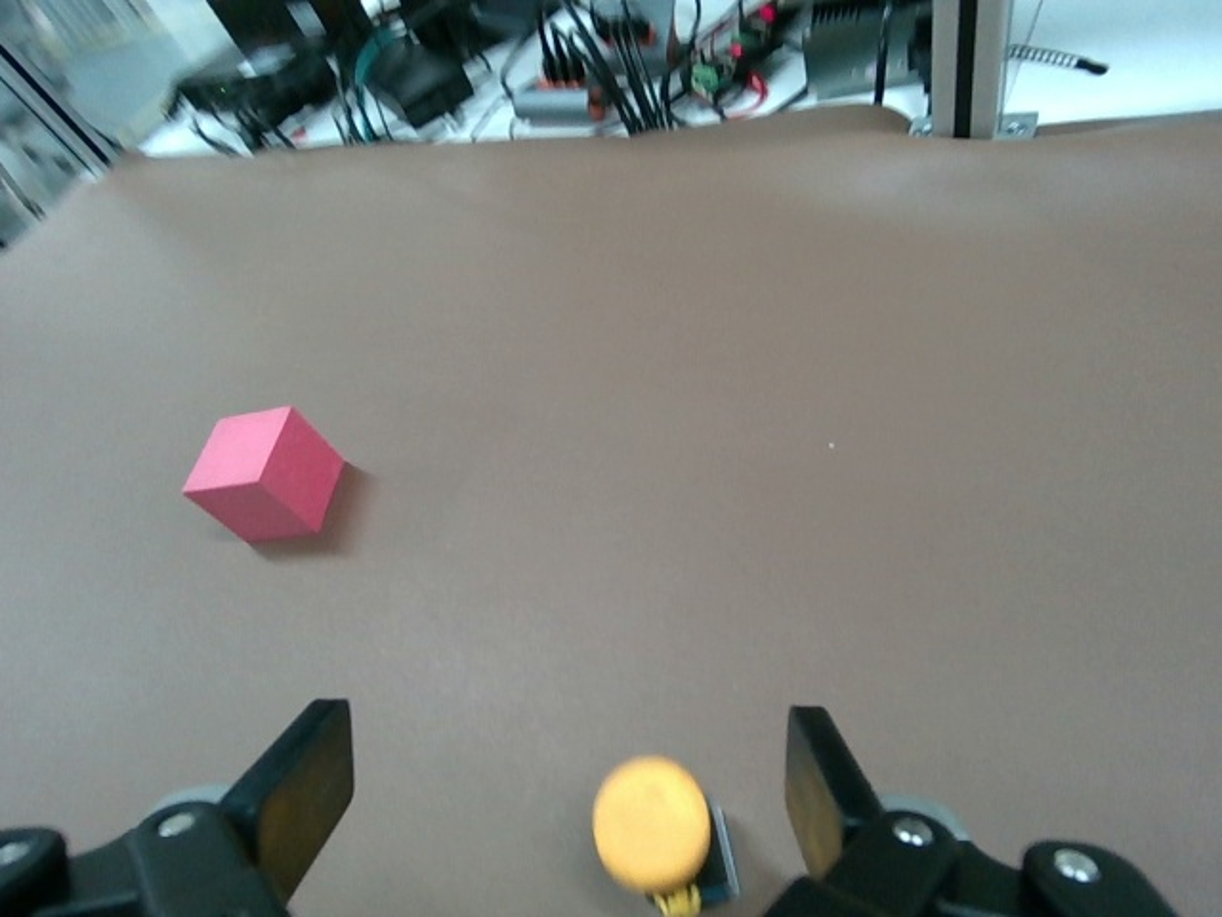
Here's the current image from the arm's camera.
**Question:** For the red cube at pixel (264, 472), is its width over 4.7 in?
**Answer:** no

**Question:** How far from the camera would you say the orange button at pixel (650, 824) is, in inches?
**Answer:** 9.2 in

